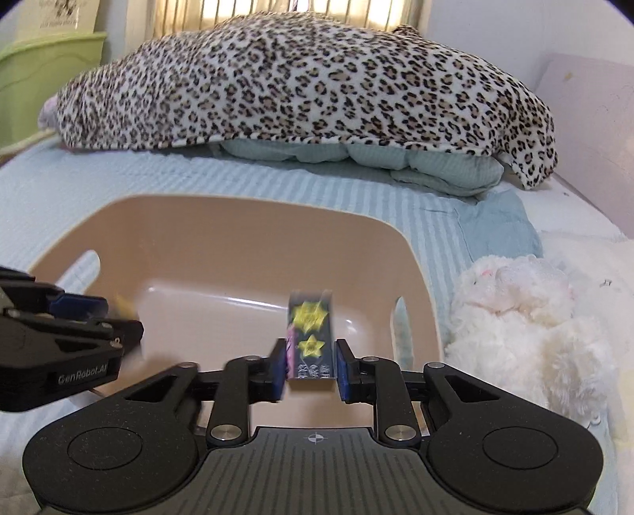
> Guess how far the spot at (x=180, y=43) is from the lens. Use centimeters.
about 53.4cm
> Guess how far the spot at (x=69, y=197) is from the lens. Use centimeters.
about 43.1cm
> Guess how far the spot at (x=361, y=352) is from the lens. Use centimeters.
about 27.2cm
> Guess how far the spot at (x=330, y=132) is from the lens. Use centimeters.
about 55.5cm
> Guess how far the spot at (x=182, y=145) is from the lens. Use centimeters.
about 63.3cm
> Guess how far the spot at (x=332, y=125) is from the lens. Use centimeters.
about 54.4cm
